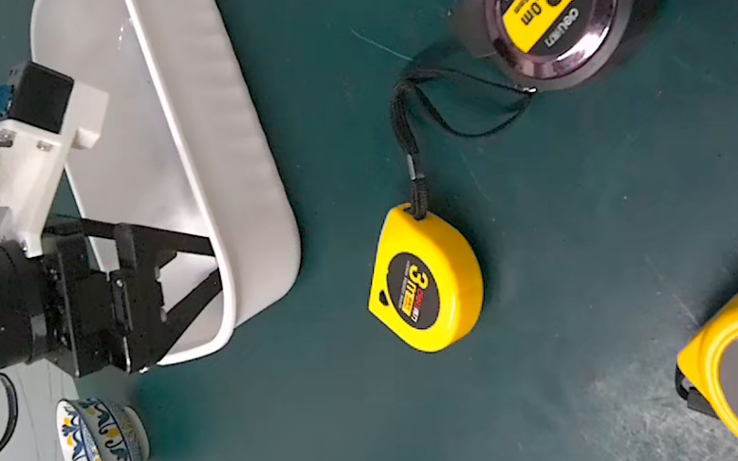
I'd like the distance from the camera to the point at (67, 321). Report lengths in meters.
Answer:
0.319
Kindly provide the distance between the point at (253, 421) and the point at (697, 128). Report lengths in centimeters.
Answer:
37.2
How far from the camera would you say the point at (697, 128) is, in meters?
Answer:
0.225
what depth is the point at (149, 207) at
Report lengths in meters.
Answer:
0.472
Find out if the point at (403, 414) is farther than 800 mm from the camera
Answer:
No
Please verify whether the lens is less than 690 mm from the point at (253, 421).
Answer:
Yes
